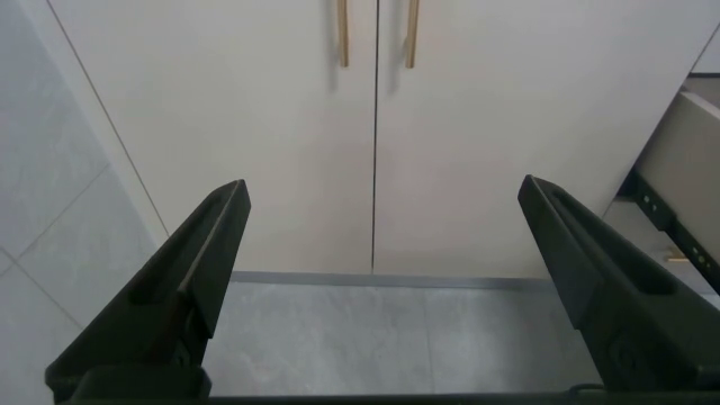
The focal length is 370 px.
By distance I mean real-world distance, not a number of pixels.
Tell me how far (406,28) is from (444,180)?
0.22 metres

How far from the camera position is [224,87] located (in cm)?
43.3

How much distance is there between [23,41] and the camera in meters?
0.38

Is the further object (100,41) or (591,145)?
(591,145)

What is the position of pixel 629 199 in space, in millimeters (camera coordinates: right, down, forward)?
(395, -11, 528)

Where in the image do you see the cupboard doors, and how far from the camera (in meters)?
(375, 113), 0.451 meters

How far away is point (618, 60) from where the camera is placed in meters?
0.40

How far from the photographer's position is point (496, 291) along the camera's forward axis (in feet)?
2.48

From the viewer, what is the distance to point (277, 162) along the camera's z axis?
0.51m

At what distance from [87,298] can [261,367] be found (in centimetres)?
29.9

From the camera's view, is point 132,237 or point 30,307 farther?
point 132,237

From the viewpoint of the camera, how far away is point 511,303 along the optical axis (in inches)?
29.02

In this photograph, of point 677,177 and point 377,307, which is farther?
point 377,307

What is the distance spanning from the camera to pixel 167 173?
0.53 m

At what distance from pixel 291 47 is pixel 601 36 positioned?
33.0cm

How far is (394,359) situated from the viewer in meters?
0.66

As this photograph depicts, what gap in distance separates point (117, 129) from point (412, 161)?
1.288 feet

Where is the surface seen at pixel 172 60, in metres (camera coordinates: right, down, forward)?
(-0.211, -0.167, 0.412)
